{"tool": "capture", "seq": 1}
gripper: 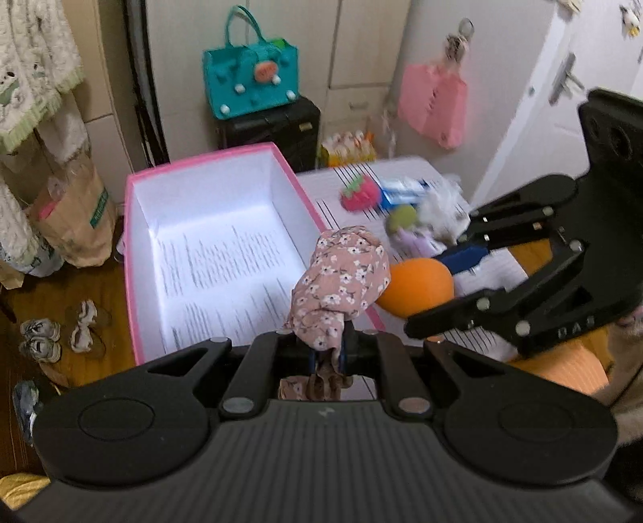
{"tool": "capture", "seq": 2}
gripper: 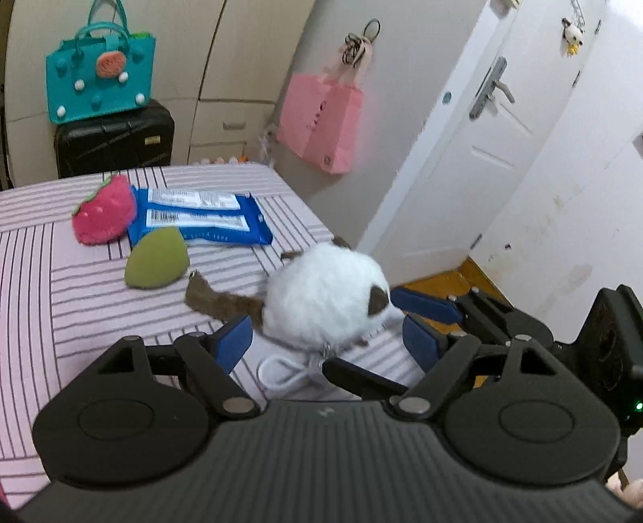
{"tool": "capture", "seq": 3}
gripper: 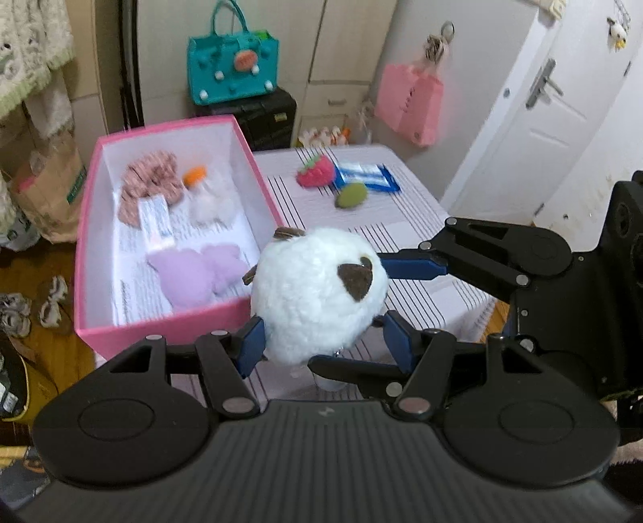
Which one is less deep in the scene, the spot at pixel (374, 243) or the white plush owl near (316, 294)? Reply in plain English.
The white plush owl near (316, 294), I think.

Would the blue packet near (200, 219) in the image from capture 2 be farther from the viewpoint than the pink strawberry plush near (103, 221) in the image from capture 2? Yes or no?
Yes

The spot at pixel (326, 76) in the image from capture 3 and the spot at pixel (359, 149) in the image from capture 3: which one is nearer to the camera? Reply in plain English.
It's the spot at pixel (359, 149) in the image from capture 3.

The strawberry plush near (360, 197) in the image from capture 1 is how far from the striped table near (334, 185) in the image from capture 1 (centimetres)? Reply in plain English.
Estimated: 7.3cm.

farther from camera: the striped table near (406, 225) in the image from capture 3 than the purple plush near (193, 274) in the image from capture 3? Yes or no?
Yes

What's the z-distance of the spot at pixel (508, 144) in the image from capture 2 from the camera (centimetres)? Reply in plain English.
Roughly 97.3cm from the viewpoint.

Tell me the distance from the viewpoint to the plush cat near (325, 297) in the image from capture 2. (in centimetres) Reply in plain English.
Its depth is about 17.7cm.

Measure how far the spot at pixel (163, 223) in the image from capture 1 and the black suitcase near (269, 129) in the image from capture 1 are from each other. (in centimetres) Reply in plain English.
Looks like 63.2cm.

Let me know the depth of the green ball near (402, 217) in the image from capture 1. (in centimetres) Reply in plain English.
The camera is 45.1cm from the green ball near (402, 217) in the image from capture 1.

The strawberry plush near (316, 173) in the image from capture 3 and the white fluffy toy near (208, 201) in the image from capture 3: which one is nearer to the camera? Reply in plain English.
It looks like the white fluffy toy is nearer.

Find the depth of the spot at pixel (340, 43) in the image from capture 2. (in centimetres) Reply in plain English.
Maybe 84.5cm.

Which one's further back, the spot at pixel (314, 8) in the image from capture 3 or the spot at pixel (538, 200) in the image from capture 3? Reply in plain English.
The spot at pixel (538, 200) in the image from capture 3, it's more distant.

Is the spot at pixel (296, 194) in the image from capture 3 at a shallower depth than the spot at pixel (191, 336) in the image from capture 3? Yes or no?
No

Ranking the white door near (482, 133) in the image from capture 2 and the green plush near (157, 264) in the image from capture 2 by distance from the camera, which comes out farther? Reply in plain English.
The white door is the more distant one.

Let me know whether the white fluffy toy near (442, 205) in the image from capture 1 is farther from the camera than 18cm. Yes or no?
Yes

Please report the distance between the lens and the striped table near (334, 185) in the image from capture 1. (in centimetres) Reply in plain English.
Around 51.9cm.

